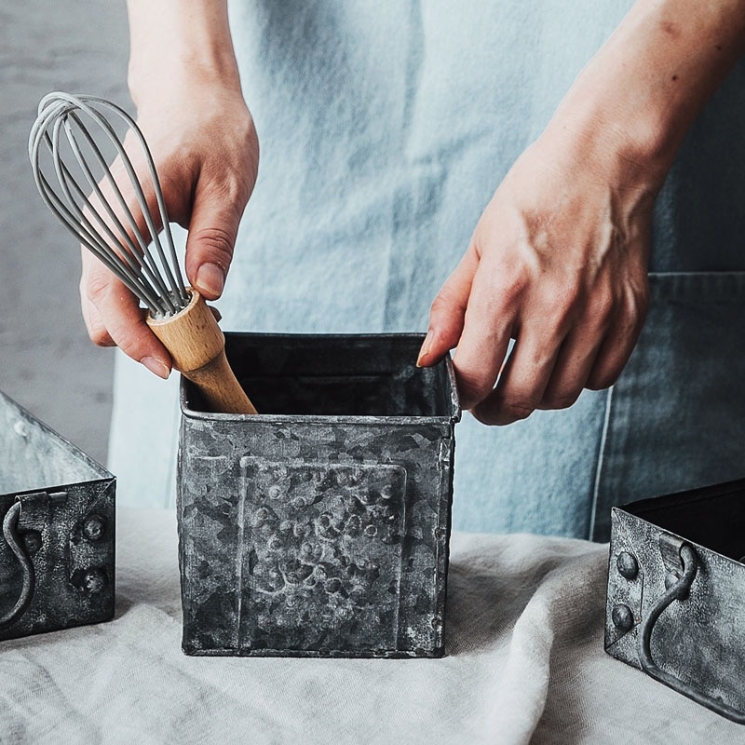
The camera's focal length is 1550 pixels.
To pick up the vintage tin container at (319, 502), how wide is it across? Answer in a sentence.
The span of the vintage tin container at (319, 502) from edge to edge is 121 mm.
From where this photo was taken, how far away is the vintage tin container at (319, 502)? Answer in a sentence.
The distance between the lens and the vintage tin container at (319, 502) is 671 mm.
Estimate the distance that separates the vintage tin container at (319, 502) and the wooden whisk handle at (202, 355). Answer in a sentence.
Going straight from the vintage tin container at (319, 502) to the wooden whisk handle at (202, 355) covers 82 mm.
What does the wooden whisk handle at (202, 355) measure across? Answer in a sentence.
The wooden whisk handle at (202, 355) is approximately 24 mm in width.
